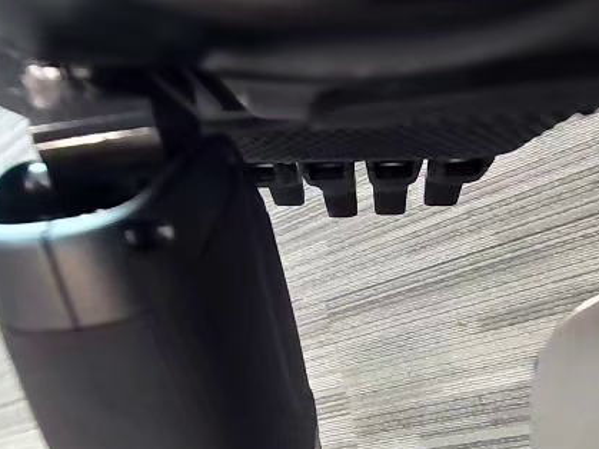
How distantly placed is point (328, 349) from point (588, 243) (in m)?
0.38

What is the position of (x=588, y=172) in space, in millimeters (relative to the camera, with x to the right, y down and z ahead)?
(354, -65, 502)

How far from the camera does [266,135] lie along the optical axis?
0.227ft

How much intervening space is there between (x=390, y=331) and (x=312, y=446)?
0.54 meters

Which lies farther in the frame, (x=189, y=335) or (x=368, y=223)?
(x=368, y=223)

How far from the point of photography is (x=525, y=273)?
0.51 m

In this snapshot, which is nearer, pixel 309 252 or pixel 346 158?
pixel 346 158

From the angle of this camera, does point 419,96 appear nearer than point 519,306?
Yes

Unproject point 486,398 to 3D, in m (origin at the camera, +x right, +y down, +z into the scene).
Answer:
(0.233, 0.216, 0.496)

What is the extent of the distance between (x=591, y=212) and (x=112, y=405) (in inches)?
22.80

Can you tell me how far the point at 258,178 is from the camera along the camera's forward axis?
110mm

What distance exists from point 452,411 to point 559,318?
177mm

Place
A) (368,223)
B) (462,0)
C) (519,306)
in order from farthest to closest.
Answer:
(368,223), (519,306), (462,0)

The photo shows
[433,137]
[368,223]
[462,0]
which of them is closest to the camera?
[462,0]

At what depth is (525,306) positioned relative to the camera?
1.630ft

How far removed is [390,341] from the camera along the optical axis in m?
0.58

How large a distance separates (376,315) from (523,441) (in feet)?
0.80

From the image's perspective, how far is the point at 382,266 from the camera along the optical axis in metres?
0.62

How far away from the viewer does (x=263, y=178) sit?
11.3 centimetres

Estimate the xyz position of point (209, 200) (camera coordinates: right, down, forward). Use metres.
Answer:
(-0.011, -0.003, 0.056)

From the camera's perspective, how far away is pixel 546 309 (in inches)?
19.00

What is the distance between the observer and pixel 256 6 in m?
0.05

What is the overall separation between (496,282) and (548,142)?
0.626 feet
